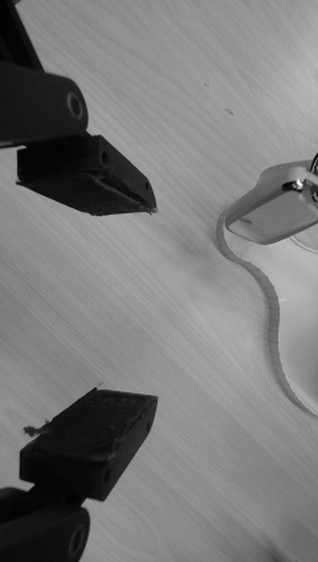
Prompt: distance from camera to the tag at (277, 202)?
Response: about 0.152 m

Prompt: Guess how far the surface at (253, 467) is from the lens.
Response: about 0.268 m

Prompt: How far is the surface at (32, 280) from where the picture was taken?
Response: about 0.241 m

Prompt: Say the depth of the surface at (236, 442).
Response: about 0.266 m

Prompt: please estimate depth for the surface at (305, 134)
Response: about 0.291 m

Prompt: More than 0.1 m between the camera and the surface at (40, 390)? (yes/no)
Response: yes

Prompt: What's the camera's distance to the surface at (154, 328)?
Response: about 0.257 m

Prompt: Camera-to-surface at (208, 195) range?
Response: about 0.270 m

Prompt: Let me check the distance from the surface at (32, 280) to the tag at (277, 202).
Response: about 0.196 m

